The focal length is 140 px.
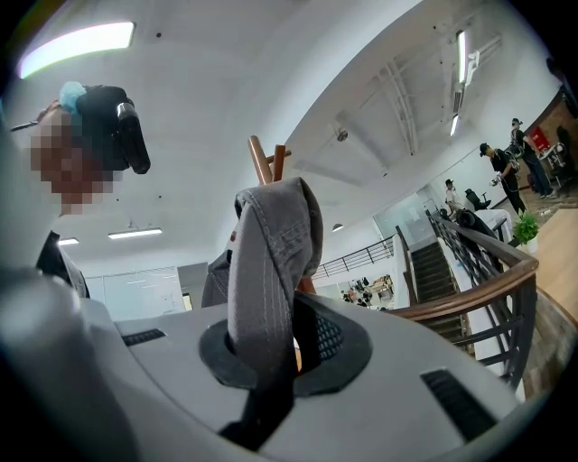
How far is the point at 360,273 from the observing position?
19.200ft

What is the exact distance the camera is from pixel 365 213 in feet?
19.78

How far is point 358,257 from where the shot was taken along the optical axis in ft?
19.67

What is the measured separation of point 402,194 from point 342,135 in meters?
5.43

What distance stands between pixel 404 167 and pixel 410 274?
3.83 metres

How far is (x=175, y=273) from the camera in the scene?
2.79m

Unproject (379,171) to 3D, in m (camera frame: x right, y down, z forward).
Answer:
(3.116, -1.954, 4.060)

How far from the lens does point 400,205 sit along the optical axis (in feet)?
16.80

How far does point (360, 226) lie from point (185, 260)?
694.7 centimetres

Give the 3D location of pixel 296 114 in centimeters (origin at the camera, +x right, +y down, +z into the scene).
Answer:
(4.1, -71.7, 71.2)

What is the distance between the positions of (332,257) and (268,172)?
24.025ft

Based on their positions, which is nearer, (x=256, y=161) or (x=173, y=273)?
(x=256, y=161)

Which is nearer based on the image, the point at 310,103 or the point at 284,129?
the point at 310,103

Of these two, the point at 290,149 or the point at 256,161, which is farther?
the point at 290,149

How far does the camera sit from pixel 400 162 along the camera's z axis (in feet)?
12.51

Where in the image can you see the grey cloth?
(272, 263)

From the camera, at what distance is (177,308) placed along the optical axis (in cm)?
246.9

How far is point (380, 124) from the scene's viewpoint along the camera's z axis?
93.07 inches
